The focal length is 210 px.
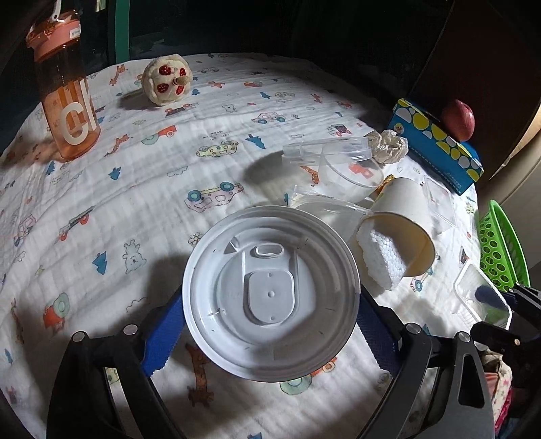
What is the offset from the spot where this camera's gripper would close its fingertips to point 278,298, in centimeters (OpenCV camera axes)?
(0.5, 0.1, -2.5)

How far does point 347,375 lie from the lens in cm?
12.0

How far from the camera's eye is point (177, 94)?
0.839 ft

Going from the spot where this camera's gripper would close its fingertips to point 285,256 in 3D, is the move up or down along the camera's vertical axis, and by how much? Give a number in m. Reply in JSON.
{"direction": "up", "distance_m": 0.020}

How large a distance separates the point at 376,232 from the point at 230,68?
0.524 meters

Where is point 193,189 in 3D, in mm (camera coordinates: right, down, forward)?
(-71, -38, 183)

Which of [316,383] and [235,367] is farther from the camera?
[316,383]

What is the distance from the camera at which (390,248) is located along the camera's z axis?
0.138 meters

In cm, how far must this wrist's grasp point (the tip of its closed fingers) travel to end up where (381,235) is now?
8.9

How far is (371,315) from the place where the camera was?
85 mm

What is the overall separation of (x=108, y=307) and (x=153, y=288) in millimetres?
43

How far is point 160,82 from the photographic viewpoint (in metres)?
0.218

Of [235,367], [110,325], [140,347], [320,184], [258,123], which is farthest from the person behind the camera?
[258,123]

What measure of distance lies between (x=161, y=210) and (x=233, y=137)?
13.1cm

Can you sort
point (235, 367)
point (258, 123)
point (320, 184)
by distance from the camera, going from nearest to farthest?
point (235, 367) < point (320, 184) < point (258, 123)

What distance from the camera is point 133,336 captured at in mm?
64

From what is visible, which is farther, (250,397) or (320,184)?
(320,184)

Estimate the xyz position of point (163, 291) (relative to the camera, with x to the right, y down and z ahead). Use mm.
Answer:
(-76, 45, 131)

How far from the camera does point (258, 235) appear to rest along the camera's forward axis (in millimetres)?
117

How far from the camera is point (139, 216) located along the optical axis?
157mm

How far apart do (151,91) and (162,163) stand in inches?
6.23

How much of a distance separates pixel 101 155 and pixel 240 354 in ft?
0.883

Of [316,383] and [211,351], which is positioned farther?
[316,383]

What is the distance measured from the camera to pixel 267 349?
0.094m

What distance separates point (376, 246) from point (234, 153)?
6.80 inches

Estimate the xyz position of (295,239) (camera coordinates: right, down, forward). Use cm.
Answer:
(1.4, 0.5, 11.6)

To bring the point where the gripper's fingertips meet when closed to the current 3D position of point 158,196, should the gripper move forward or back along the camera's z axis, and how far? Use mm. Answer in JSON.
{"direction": "forward", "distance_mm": 41}
